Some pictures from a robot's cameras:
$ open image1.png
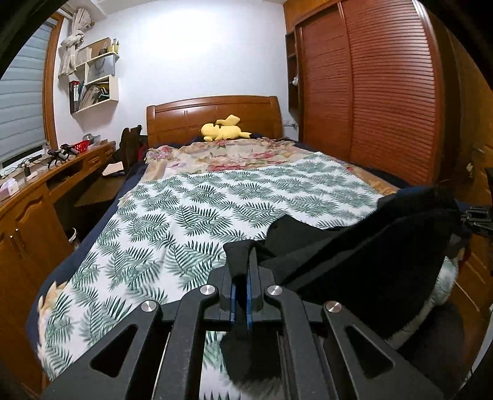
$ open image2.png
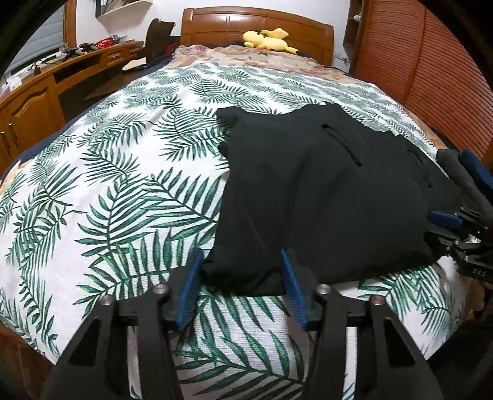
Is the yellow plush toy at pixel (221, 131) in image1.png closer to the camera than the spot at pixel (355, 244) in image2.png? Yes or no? no
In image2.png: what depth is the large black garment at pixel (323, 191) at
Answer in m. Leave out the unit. 0.14
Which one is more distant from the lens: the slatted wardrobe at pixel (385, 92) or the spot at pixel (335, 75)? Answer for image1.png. spot at pixel (335, 75)
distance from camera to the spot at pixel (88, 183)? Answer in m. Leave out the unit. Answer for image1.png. 1.19
